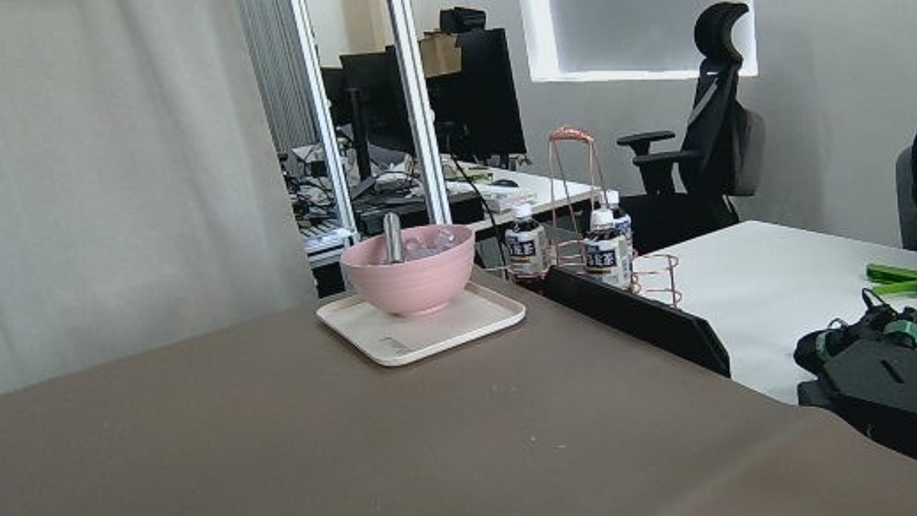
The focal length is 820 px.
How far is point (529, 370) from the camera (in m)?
0.957
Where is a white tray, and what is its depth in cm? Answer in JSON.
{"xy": [394, 340], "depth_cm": 110.5}
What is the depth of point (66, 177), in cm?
163.4
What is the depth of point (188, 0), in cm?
171.7
